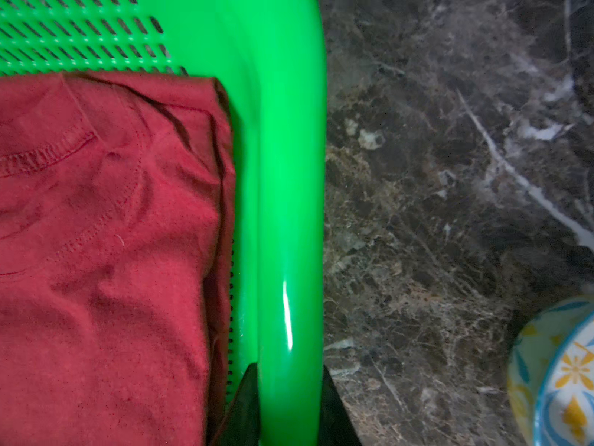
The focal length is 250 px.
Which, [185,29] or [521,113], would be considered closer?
[185,29]

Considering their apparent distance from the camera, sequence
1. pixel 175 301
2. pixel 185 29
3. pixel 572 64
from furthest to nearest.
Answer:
pixel 572 64, pixel 175 301, pixel 185 29

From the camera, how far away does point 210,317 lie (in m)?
0.128

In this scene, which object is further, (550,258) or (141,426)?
(550,258)

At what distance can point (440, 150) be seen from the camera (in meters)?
0.169

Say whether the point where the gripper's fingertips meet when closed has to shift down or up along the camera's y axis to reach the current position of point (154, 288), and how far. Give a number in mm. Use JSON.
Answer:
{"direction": "up", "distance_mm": 21}

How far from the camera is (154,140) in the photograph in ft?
0.413

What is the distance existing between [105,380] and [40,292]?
0.195 ft

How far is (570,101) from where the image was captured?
0.166 meters

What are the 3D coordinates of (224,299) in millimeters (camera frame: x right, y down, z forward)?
(-40, 38, 133)

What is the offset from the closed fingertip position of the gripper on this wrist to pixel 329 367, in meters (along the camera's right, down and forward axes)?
(0.026, 0.040, 0.077)

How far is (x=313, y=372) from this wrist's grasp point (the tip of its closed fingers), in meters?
0.035

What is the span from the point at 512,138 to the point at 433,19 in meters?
0.088

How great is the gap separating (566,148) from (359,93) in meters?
0.131

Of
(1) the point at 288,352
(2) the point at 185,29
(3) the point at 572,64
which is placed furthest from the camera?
(3) the point at 572,64

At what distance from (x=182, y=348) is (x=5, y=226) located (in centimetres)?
12.2

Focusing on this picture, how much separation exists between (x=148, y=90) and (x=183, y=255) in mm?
81

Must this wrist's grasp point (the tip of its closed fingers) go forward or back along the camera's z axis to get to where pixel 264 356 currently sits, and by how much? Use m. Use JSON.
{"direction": "back", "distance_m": 0.030}

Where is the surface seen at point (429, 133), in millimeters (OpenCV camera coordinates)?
(86, -54, 169)

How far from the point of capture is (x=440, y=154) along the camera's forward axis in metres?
0.169

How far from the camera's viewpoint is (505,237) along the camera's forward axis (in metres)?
0.167

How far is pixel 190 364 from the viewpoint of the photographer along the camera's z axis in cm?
12.2

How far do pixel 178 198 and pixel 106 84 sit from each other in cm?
6.6

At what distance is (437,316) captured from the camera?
16.9cm

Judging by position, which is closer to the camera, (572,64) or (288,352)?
(288,352)

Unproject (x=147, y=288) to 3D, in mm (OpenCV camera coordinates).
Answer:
(-78, 32, 125)

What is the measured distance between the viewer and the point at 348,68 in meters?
0.171
